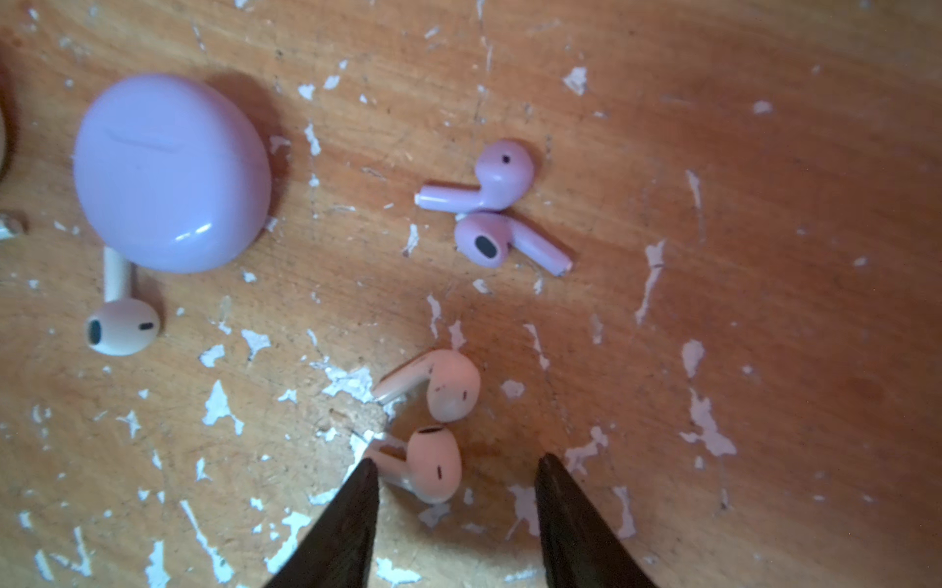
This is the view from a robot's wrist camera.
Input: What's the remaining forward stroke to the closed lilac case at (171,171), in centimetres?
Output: 2.5
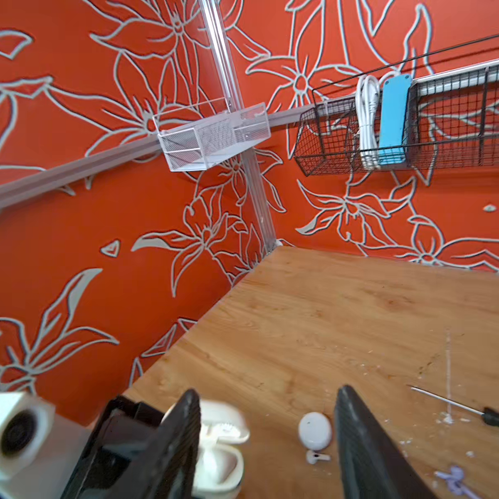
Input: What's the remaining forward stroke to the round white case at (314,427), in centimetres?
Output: 19.7
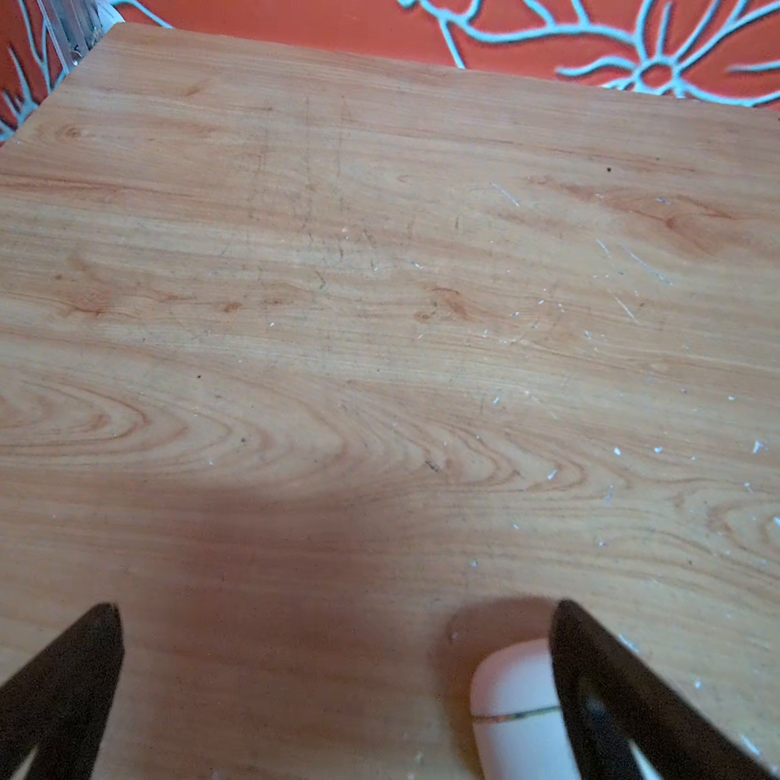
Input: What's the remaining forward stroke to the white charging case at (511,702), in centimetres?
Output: 1.0
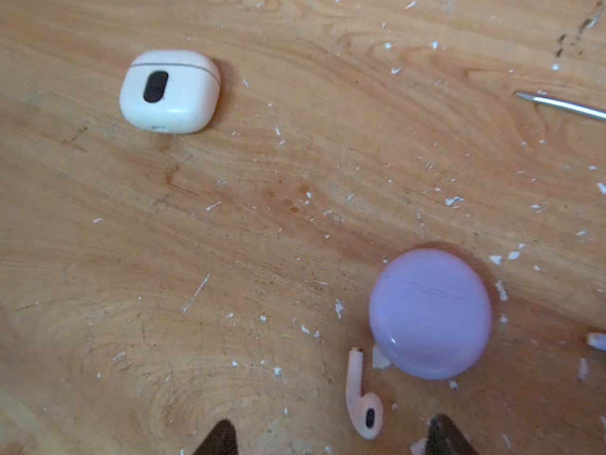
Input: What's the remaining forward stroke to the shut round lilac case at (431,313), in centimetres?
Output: 5.1
